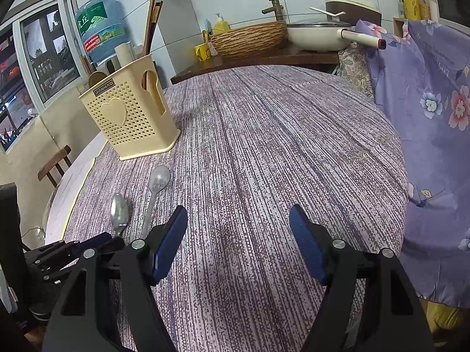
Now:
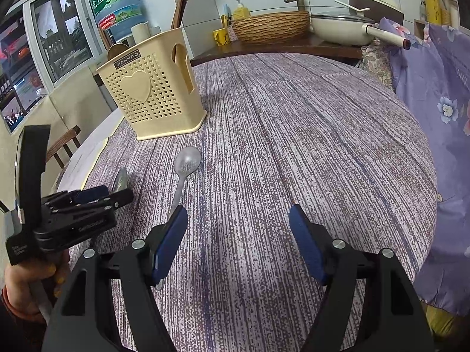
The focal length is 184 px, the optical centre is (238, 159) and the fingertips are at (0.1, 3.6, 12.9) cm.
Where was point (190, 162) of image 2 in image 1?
[162, 180]
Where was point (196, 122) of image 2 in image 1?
[169, 142]
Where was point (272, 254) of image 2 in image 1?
[226, 260]
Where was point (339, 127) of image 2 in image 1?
[301, 137]
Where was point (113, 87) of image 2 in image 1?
[94, 113]
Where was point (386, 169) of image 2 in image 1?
[346, 175]
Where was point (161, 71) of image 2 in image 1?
[133, 98]
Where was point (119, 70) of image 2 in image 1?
[98, 97]
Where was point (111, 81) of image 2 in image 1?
[92, 108]
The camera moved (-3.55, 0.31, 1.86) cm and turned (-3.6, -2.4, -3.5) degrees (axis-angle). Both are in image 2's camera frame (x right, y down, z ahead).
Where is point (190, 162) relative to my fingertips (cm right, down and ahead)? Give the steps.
Match in image 1: (162, 180)
Lens distortion: too large to triangulate
Estimated depth ≈ 20.7 cm
Right of the camera = (x - centre x) * depth / focal length = (190 - 238) * 20.7 / 184 = -5.4 cm
Down from the camera = (y - centre y) * depth / focal length = (162 - 159) * 20.7 / 184 = 0.3 cm
From the fingertips = (right, down, depth) - fingertips = (-5.4, 0.3, 20.7) - (0.1, 3.6, 12.9) = (-5.5, -3.3, 7.8) cm
Is that point where the fingertips would close? no
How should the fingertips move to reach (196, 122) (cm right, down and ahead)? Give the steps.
Match in image 1: (169, 142)
Lens distortion: too large to triangulate
Estimated depth ≈ 27.5 cm
Right of the camera ≈ -6.5 cm
Down from the camera ≈ -5.7 cm
From the fingertips = (right, down, depth) - fingertips = (-6.5, -5.7, 27.5) - (0.1, 3.6, 12.9) = (-6.6, -9.3, 14.6) cm
Is that point where the fingertips would close? no
